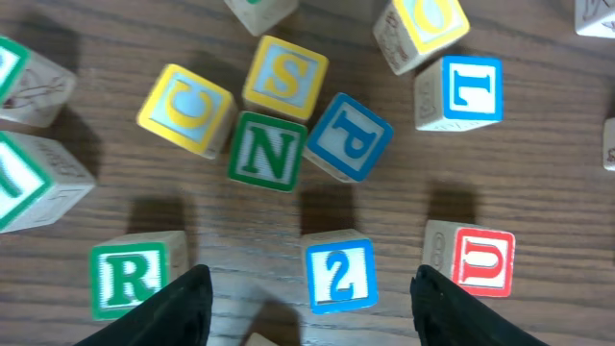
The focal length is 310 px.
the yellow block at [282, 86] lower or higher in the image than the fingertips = higher
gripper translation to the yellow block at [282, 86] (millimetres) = 11 to the left, 47 up and 66 forward
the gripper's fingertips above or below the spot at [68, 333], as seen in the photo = above
